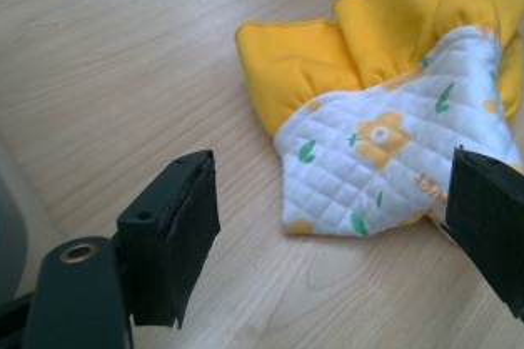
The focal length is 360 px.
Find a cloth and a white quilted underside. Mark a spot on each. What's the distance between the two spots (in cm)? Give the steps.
Cloth: pixel (384, 85), depth: about 19.7 cm
White quilted underside: pixel (361, 189), depth: about 17.9 cm
Gap across the image: about 5.7 cm
Depth gap = 19.7 - 17.9 = 1.8 cm
Straight-line distance = sqrt(gap across the image^2 + depth gap^2) = sqrt(5.7^2 + 1.8^2) = 6.0 cm
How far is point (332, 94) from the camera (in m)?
0.20
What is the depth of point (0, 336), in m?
0.06
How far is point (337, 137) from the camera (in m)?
0.19
